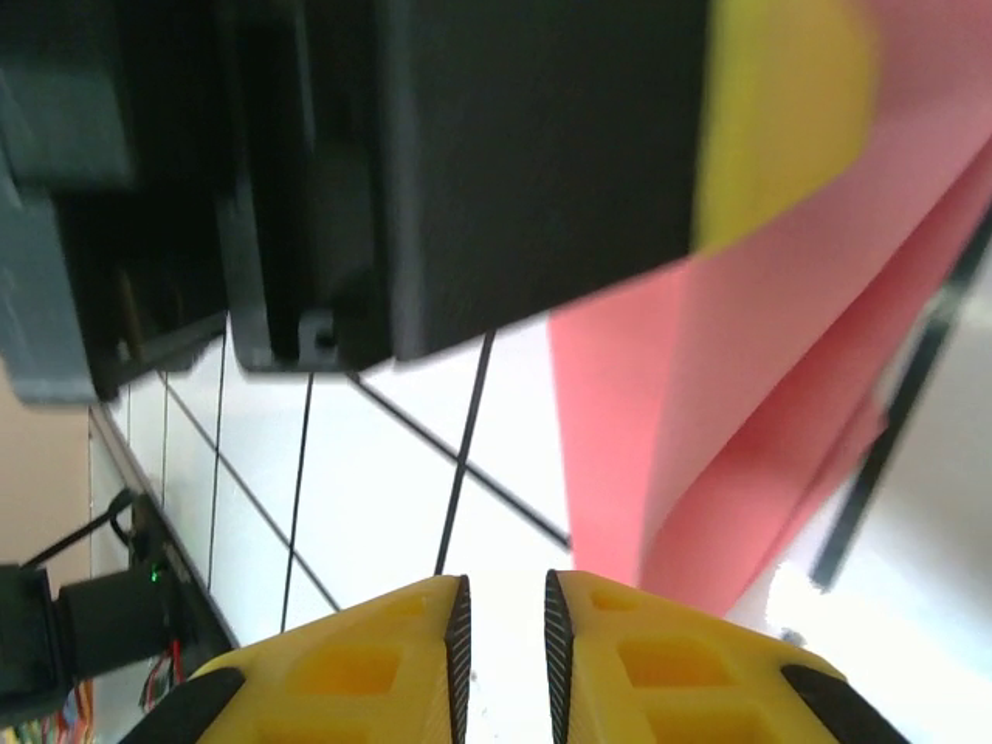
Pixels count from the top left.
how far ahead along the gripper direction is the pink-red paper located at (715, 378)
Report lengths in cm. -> Around 4.4 cm forward.
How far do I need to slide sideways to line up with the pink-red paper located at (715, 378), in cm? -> Roughly 4.3 cm to the right.
